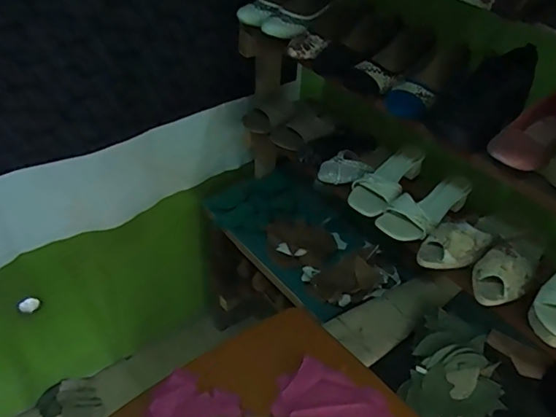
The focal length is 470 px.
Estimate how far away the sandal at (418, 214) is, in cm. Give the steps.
Edge pixels: (389, 236), (460, 177)
Real size across the line of sight ~ 18.9 cm
Apparent size = sqrt((460 - 389)**2 + (236 - 177)**2) = 92 px
Depth = focal length * real size / apparent size = 470 * 18.9 / 92 = 96.6 cm
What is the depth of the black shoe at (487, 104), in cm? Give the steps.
Edge pixels: (439, 138), (536, 46)
Real size across the line of sight ~ 22.3 cm
Apparent size = sqrt((536 - 439)**2 + (138 - 46)**2) = 134 px
Depth = focal length * real size / apparent size = 470 * 22.3 / 134 = 78.2 cm
